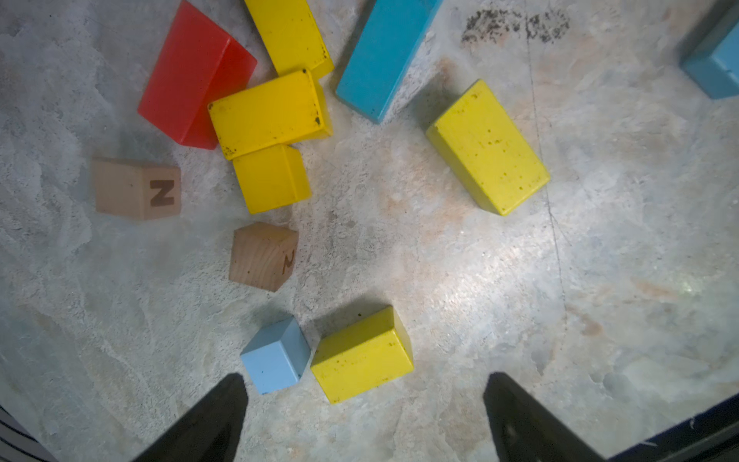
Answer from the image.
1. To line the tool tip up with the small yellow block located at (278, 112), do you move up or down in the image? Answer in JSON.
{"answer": "up"}
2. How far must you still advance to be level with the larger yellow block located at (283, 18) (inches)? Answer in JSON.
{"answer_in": 4.2}
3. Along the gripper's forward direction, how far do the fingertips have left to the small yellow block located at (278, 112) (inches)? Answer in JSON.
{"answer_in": 3.2}
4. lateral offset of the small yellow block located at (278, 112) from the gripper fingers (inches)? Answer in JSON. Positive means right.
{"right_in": -1.7}
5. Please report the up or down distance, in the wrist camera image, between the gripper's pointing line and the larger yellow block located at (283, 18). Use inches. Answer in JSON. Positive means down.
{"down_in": -4.8}
